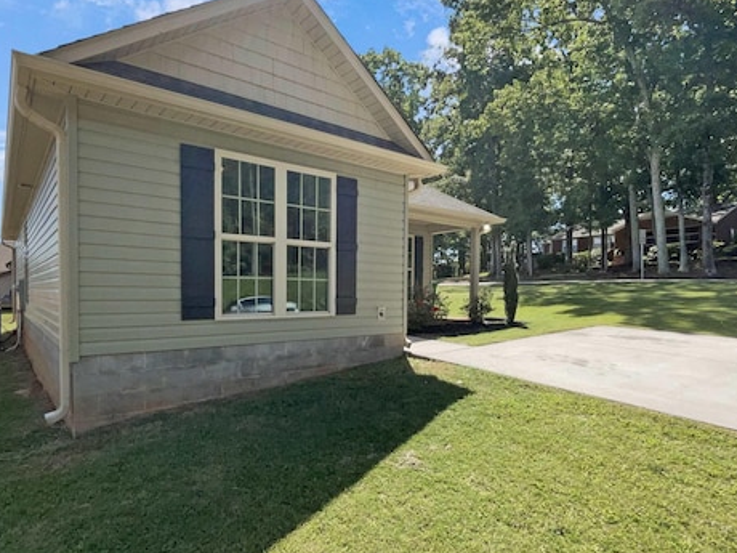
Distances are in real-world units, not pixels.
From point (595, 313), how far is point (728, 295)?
490 centimetres

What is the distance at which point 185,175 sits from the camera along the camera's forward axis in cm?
476

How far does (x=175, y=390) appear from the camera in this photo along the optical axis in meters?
4.95

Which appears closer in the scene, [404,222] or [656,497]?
[656,497]

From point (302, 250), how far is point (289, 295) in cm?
58

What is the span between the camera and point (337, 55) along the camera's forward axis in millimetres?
6520

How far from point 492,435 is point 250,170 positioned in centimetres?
371

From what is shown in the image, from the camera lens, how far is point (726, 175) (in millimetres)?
27288

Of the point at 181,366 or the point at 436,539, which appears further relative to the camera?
the point at 181,366

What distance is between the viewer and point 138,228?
14.8 feet

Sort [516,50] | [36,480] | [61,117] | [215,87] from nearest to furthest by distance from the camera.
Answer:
1. [36,480]
2. [61,117]
3. [215,87]
4. [516,50]

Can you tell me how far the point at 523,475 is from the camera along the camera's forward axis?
12.5 ft

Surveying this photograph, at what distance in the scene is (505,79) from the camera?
30.1 metres

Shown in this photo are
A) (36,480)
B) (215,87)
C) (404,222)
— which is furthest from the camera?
(404,222)

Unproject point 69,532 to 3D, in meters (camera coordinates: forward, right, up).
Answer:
(2.98, -1.89, -1.60)

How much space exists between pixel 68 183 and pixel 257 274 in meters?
2.20

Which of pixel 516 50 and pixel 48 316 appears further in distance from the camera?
pixel 516 50

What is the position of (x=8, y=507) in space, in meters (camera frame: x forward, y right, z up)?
(3.25, -2.52, -1.60)

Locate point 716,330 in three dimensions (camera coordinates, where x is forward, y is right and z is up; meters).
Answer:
(10.20, 6.80, -1.01)

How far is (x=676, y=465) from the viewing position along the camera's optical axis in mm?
3963

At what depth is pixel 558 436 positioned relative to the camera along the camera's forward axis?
4479 millimetres

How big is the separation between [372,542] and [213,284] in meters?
3.06

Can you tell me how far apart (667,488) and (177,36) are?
598 cm
